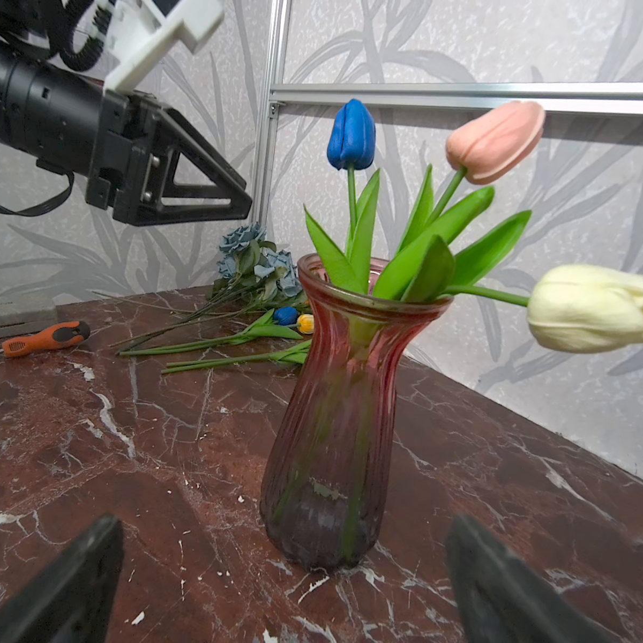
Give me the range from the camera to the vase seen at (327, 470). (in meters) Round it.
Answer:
About 0.25 meters from the camera.
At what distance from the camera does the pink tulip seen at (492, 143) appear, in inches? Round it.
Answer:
Roughly 7 inches.
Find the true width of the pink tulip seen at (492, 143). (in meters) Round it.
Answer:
0.03 meters
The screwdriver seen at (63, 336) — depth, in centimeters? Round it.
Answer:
I'd say 50 centimeters.
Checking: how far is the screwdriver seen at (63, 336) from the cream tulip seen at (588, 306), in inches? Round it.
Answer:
About 22 inches apart.
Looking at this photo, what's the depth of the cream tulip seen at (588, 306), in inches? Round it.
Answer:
Estimated at 6 inches.
